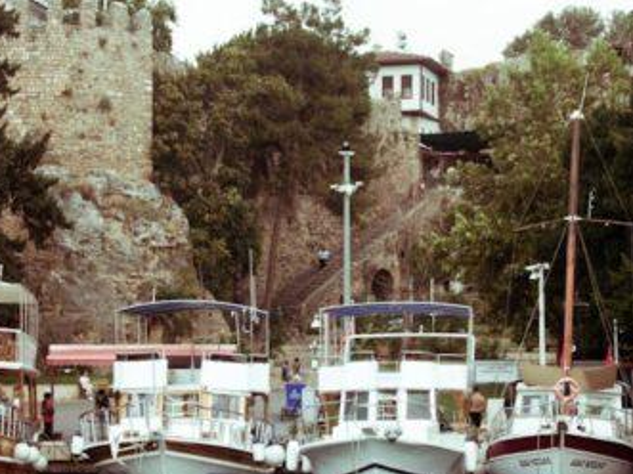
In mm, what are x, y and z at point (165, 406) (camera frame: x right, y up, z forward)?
(-2933, -3285, 40464)

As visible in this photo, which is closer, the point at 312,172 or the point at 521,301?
the point at 521,301

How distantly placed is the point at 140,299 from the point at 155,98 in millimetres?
9189

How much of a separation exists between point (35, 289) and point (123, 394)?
24705 mm

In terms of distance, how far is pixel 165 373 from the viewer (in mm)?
40456

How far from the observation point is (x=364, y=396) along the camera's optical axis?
41.1m

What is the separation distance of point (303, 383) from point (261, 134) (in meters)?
21.3

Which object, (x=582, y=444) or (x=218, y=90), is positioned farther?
(x=218, y=90)

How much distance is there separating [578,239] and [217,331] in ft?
60.4

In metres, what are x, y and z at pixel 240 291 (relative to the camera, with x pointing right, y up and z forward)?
(-2.82, -2.01, 76.83)

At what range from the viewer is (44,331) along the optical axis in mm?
65434

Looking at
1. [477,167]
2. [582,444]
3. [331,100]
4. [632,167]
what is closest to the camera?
[582,444]

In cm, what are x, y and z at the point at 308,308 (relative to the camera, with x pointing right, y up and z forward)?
(-29, -267, 7772)

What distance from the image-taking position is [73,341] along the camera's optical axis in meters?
65.1

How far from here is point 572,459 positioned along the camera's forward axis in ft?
129

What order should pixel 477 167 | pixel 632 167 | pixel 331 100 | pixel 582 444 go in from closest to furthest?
pixel 582 444 < pixel 632 167 < pixel 477 167 < pixel 331 100

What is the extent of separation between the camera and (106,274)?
6692 centimetres

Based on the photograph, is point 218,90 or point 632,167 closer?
point 632,167

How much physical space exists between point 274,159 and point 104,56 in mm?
10849

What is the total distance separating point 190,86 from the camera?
74.4m

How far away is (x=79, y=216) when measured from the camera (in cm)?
6727

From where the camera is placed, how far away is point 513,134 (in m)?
66.2

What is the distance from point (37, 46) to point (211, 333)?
1107cm
